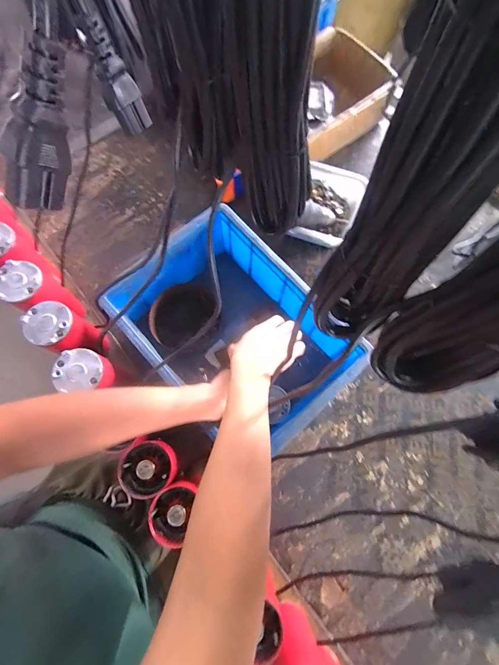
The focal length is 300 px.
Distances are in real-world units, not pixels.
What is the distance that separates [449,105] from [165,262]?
1.713 ft

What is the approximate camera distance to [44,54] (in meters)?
0.112

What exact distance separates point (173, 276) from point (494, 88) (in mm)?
566

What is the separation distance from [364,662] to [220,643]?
529 millimetres

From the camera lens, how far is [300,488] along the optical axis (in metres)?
0.564

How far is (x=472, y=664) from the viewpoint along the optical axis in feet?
1.611

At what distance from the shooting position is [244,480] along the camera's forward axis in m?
0.254

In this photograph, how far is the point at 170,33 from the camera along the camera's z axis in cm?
26.9

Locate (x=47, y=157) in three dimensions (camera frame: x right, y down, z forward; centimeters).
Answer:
(-8.9, -7.6, 13.1)

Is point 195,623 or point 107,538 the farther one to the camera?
point 107,538

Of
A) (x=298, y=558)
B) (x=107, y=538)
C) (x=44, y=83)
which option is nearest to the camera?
(x=44, y=83)

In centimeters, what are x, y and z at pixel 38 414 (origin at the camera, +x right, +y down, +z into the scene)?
(-20.7, 8.3, 28.1)

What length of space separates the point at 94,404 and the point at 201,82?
1.072 feet

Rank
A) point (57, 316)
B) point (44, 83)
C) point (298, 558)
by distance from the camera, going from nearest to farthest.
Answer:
point (44, 83) → point (57, 316) → point (298, 558)

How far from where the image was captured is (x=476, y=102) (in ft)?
0.356

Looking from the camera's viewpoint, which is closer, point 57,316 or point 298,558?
point 57,316

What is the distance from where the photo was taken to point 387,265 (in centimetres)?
18.7

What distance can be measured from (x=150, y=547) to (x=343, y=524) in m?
0.353

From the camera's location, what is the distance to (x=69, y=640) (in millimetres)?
207

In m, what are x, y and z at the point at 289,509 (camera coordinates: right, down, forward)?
(0.075, 0.342, 0.551)

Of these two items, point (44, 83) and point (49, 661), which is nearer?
point (44, 83)

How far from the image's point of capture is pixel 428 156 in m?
0.131

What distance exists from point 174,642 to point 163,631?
1.4cm
